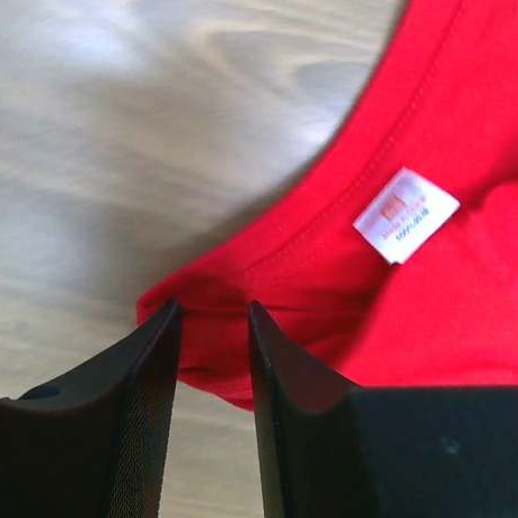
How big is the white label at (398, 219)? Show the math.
True size ≈ 2.6 cm
Opposite edges: (373, 245), (434, 184)
Size in the image = sqrt((434 - 373)^2 + (245 - 184)^2) = 86 px
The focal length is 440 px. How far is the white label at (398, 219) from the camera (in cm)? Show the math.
Distance from the camera = focal length * true size / size in the image = 440 * 2.6 / 86 = 13.3 cm
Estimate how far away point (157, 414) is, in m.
0.099
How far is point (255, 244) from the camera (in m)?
0.147
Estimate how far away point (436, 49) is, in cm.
13.7
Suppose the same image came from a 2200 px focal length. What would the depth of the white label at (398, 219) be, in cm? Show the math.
Distance from the camera = focal length * true size / size in the image = 2200 * 2.6 / 86 = 66.5 cm
